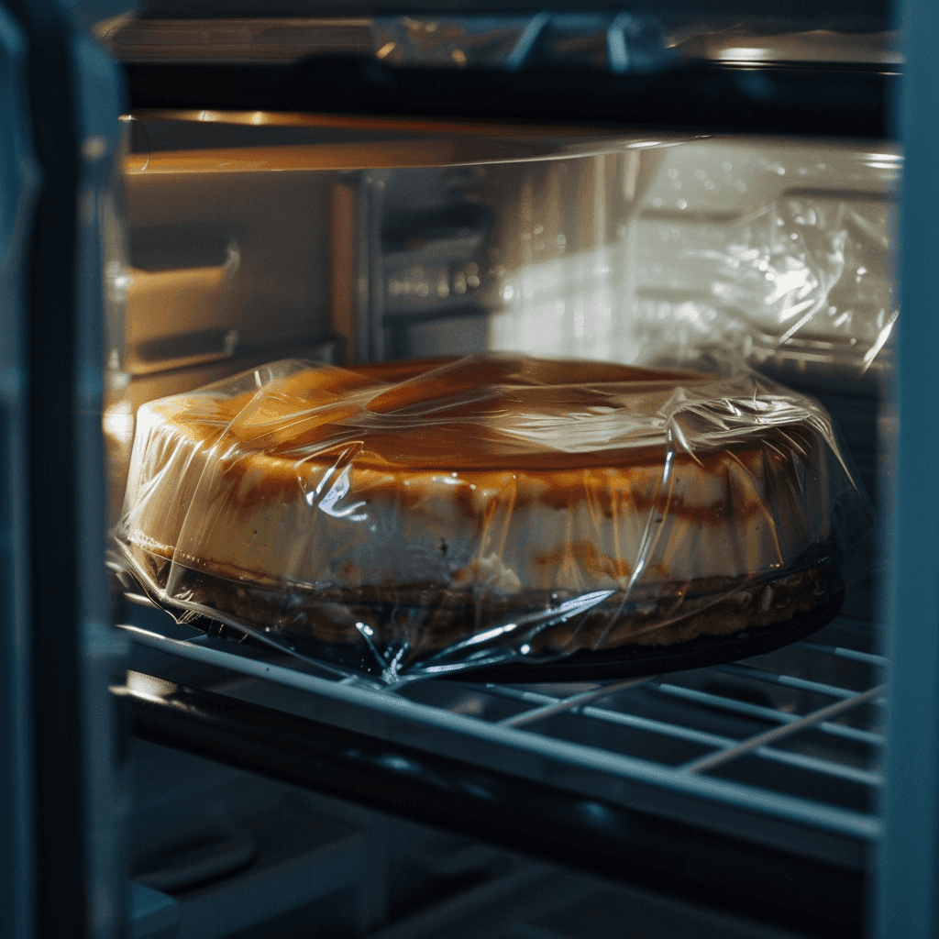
Question: Distance, the caramel topping near <445, 416> to the wrinkled plastic wrap near <487, 506> in inches?
Answer: Estimated: 3.2 in.

Question: which is nearer, pixel <43, 549> or the caramel topping
Answer: pixel <43, 549>

Question: Between pixel <62, 465> and the wrinkled plastic wrap near <487, 506>, what's closest to the camera?
Answer: It looks like pixel <62, 465> is nearer.

Question: How far apart, point to point, are pixel <656, 255> and pixel <62, 465> in inches?
Answer: About 20.8 in, straight-line.

Question: 20 in: is pixel <656, 255> farther than that from the camera? (Y/N)
Answer: Y

